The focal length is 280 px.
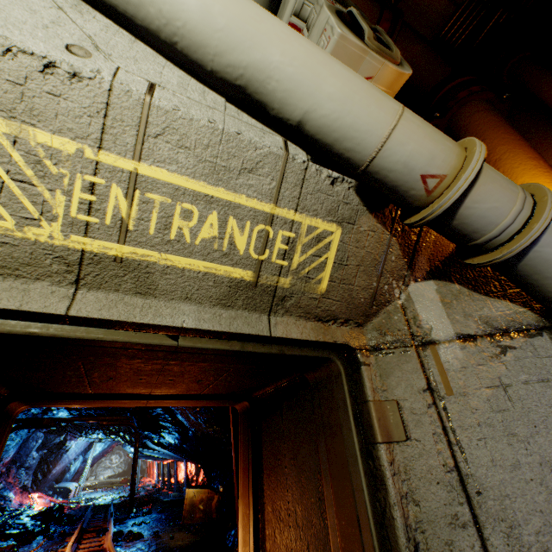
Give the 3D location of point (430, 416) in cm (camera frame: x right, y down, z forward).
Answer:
(79, 71, 141)

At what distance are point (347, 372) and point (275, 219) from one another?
98cm

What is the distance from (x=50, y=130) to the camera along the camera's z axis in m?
0.99

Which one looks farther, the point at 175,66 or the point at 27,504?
the point at 27,504

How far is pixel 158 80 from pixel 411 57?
12.7 feet

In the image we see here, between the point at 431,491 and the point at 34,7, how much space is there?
2587 millimetres

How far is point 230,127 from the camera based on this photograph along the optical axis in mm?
1218

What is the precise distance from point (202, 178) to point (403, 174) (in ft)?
2.93

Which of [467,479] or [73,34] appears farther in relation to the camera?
[467,479]

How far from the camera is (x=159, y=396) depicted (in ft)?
7.86

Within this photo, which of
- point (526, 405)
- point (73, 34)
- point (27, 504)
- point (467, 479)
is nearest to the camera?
point (73, 34)

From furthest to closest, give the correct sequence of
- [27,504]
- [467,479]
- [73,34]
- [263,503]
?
[27,504], [263,503], [467,479], [73,34]

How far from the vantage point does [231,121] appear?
125cm

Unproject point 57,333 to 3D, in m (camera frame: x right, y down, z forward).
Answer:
(-0.87, 0.23, 1.10)

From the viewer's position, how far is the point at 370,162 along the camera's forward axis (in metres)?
1.25

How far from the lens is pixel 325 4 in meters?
2.00

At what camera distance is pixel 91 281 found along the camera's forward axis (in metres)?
1.12

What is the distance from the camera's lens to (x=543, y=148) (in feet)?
10.1

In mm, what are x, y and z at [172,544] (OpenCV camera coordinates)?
(-2578, 6719, 6902)

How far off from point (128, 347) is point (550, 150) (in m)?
4.41

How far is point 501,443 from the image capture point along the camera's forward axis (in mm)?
1298

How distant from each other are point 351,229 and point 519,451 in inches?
51.3
